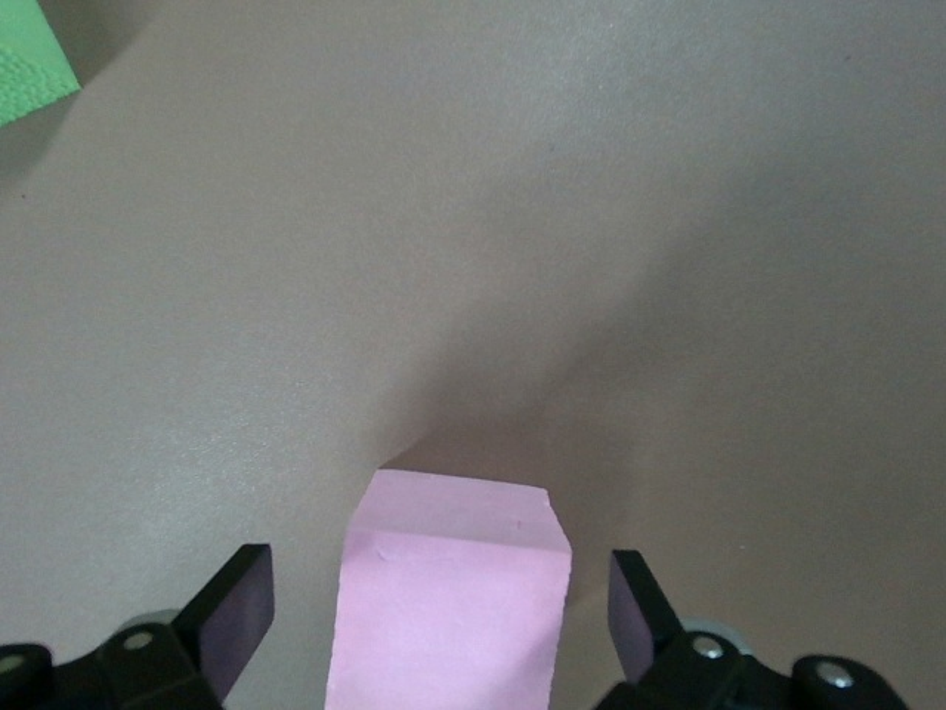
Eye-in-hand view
### What's the offset between my fingertips and the purple block seen at (458,562), per axis of my own frame?
0.2 inches right, then 0.3 inches up, then 0.2 inches back

### I need to center on the green block seen at (37,77). Shift left or right?
Options: right | left
left

### How much higher or lower than the tool line is the green block seen at (37,77), as seen by the wrist camera?
Options: 6.0 inches up | 6.0 inches down
6.0 inches up

### After going 1 inch forward, am I still short of the green block seen at (37,77)?
Options: No | Yes
Yes

